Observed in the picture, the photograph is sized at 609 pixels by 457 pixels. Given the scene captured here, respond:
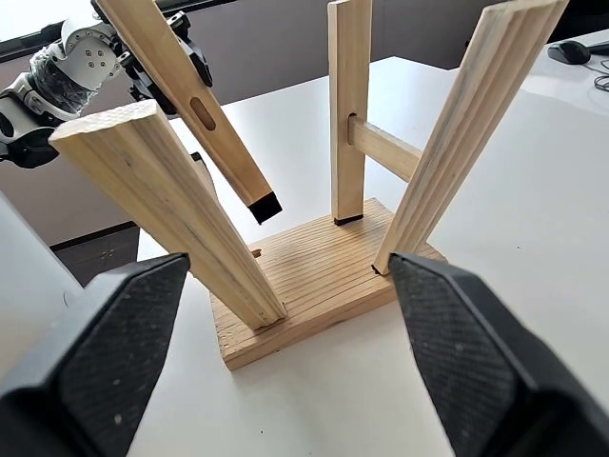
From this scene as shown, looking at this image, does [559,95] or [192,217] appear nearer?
[192,217]

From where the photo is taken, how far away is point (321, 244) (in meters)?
0.325

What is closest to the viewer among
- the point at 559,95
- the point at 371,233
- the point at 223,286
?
the point at 223,286

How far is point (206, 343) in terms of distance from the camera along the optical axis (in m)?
0.284

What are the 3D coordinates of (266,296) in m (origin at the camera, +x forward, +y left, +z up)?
(0.225, 0.025, -0.040)

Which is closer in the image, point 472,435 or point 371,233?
point 472,435

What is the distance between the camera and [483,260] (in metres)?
0.301

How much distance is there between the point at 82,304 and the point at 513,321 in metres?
0.091

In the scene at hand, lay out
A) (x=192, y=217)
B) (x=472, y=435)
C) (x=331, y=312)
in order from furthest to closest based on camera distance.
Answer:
1. (x=331, y=312)
2. (x=192, y=217)
3. (x=472, y=435)

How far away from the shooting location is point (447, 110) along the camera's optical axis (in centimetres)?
15.5

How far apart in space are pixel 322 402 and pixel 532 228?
0.296 meters

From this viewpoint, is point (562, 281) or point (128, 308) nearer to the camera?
point (128, 308)

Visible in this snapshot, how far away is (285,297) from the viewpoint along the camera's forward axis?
0.279 meters

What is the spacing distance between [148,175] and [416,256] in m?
0.107

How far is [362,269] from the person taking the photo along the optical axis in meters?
0.287

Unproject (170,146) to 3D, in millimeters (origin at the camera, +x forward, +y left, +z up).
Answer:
(115, 51, 39)

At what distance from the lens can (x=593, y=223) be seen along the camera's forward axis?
311mm

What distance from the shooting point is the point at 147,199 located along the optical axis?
12.6cm

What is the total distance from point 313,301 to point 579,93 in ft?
2.216

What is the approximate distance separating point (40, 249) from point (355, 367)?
0.260m

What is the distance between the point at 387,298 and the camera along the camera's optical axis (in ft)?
0.903

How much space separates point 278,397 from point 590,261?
32.2 cm

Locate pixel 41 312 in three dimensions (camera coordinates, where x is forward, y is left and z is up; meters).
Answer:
(0.190, 0.170, -0.045)
